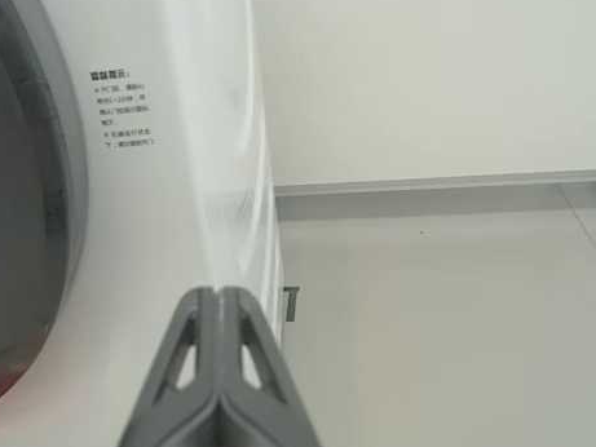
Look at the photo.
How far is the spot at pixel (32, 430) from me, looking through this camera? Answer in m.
around 0.466 metres

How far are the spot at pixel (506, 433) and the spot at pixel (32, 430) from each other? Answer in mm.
around 445 millimetres

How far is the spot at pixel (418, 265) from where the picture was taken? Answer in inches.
around 36.1 inches

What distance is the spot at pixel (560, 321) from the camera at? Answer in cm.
around 77.3 centimetres

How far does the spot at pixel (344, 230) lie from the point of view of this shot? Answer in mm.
around 1021 millimetres

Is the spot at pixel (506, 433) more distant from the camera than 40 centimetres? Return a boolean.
true

